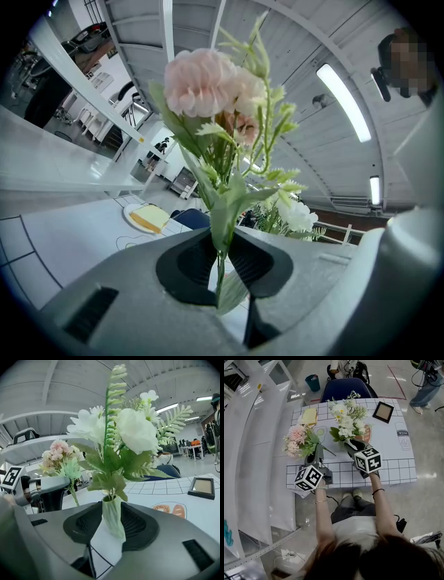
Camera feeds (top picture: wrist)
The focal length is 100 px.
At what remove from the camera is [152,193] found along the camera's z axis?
3.210m

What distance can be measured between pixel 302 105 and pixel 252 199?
86.80 inches

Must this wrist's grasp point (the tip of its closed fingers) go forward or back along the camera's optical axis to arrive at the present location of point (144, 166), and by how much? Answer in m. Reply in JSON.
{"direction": "forward", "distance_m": 3.634}

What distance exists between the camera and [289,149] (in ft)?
7.723

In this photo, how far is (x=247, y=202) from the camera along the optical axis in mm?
79

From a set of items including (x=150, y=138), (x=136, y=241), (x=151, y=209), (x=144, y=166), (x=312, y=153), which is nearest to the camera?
(x=136, y=241)

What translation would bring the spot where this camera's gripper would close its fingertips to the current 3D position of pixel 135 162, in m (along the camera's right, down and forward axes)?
(-1.275, -0.231, 1.157)

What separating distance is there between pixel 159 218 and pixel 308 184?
4.081m

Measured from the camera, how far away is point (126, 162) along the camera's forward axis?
1.113m

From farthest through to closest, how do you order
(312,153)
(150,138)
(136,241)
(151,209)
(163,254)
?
(312,153), (150,138), (151,209), (136,241), (163,254)

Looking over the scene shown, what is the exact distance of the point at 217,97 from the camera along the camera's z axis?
7.5 cm

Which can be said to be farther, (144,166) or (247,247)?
(144,166)

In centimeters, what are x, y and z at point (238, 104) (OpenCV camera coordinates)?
(1.5, -6.2, 8.1)

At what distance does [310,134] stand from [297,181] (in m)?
2.019

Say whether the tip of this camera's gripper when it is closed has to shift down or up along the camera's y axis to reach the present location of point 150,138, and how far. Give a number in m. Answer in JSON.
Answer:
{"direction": "up", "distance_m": 0.600}

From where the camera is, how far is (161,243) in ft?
0.199

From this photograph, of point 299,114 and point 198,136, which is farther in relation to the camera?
point 299,114

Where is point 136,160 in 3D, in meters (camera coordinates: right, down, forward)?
(-1.243, -0.218, 1.269)

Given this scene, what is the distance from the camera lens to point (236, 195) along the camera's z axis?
7.8 cm

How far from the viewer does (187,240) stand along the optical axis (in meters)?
0.070

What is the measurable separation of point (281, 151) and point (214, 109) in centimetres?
309.2

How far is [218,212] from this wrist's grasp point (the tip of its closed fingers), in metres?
0.039

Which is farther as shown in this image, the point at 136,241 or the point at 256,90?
the point at 136,241

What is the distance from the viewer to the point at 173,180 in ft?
13.893

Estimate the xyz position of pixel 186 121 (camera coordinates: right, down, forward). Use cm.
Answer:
(-3.1, -4.6, 8.2)

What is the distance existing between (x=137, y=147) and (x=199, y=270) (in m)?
1.620
